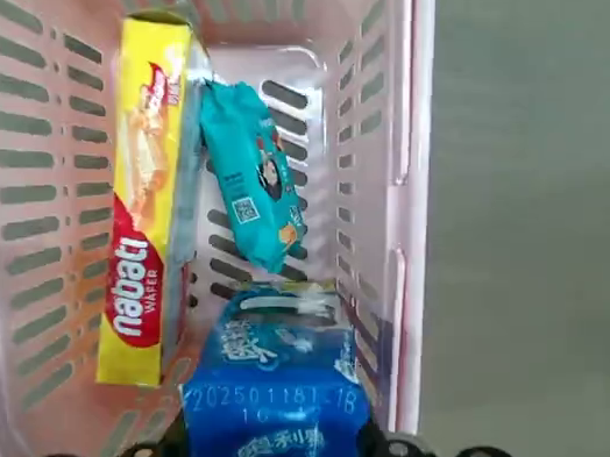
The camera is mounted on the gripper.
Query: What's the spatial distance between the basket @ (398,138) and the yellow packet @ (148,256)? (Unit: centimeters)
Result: 14.1 cm
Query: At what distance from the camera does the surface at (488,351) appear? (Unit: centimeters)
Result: 35.6 cm
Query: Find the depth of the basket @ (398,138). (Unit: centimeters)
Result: 18.6 cm
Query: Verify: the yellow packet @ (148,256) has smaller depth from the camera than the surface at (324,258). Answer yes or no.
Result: yes
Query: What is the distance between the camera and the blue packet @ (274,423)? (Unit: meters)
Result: 0.122 m
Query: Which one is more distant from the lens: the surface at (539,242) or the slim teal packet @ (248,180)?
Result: the surface at (539,242)
